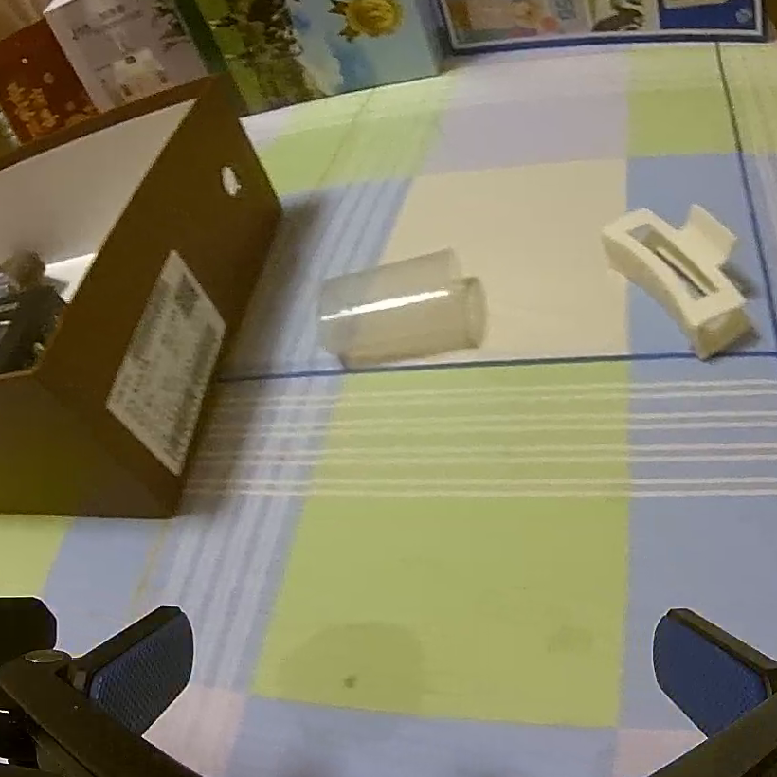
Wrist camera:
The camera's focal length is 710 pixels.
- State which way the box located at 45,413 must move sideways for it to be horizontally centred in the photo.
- right
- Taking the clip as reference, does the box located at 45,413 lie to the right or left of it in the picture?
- left
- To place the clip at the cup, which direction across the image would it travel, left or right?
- left
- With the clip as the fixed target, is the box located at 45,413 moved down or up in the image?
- up
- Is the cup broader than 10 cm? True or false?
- false
